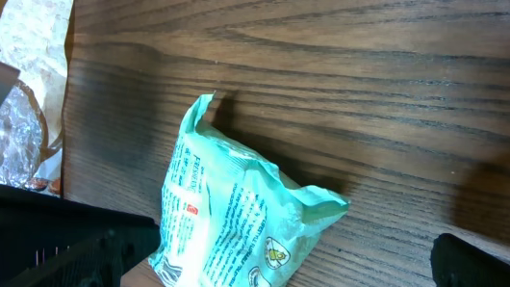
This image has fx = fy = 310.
Give me the side offset to the teal packet, measured from the fingertips. Report lengths in inches.
Answer: Left 0.6 inches
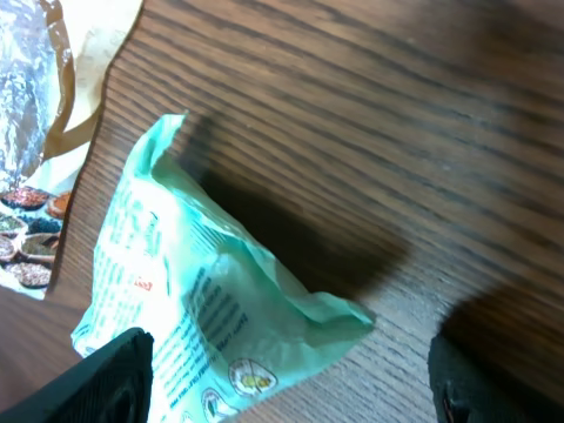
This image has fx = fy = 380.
Give me the side offset to the teal packet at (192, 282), measured from the fingertips.
Options: right 1.0 inches | left 1.0 inches
Answer: left 1.0 inches
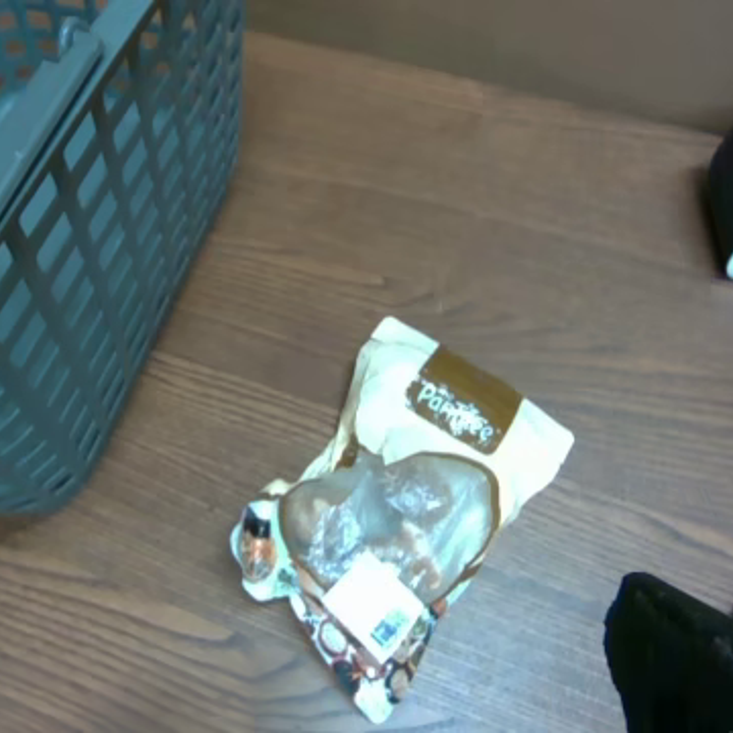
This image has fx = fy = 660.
Give me the side offset to the packet at (361, 540), measured from the fingertips.
Options: left 1.6 inches | right 1.6 inches
Answer: right 1.6 inches
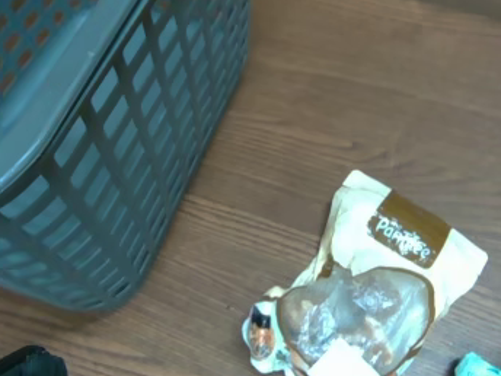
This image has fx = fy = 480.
Give me the side offset to the packet at (335, 330), measured from the fingertips.
Options: left 1.7 inches | right 1.7 inches
Answer: right 1.7 inches
